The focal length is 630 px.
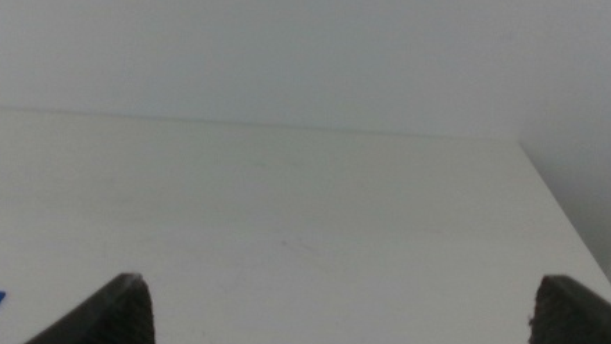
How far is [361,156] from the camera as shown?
606mm

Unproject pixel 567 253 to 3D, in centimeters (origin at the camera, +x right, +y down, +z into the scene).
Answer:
(19.5, 6.0, 47.2)

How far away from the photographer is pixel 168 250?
441 mm

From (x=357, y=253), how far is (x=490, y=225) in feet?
0.396

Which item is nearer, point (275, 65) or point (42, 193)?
point (42, 193)

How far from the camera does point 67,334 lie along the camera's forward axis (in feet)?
0.292

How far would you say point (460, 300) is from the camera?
41.2 centimetres

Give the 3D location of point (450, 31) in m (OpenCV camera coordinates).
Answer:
(0.142, -0.138, 0.612)

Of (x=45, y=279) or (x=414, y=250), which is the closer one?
(x=45, y=279)

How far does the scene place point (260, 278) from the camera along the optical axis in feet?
1.376

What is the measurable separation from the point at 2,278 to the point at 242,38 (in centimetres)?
32.0

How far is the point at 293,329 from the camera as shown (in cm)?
37.5

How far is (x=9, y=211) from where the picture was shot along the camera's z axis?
47.7 cm

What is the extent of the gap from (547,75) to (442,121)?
113 mm

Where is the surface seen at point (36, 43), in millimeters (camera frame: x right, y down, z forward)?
(-267, -128, 622)

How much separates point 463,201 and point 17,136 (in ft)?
1.366

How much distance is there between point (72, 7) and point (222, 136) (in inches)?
7.50

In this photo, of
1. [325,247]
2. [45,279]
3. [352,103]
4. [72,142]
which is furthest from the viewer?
[352,103]

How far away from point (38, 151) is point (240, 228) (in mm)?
224

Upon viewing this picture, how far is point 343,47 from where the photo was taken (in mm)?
619

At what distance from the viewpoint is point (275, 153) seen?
1.958ft

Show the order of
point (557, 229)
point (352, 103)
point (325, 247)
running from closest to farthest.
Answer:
point (325, 247) < point (557, 229) < point (352, 103)
